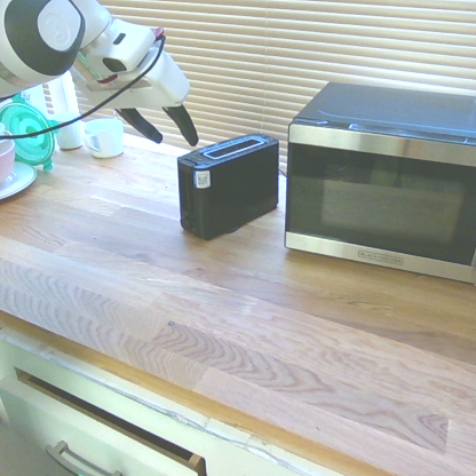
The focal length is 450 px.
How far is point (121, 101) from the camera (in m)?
0.686
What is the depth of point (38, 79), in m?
0.517
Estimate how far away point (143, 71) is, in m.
0.585
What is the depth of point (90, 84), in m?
0.684
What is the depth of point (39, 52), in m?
0.479
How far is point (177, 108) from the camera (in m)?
0.674
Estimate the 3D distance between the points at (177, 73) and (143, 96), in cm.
7.0
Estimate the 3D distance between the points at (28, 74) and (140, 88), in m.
0.161
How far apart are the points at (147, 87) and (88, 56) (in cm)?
8.2
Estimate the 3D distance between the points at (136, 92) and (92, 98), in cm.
11.5
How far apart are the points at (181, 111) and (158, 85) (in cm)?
8.4
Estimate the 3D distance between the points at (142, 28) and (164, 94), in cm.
8.7
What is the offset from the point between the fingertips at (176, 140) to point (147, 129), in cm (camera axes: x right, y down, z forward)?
-4.9, -1.6, -0.5
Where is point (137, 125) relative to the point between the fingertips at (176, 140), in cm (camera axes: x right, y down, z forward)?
-6.2, -2.2, -1.4
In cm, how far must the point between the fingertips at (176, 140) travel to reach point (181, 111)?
8.7
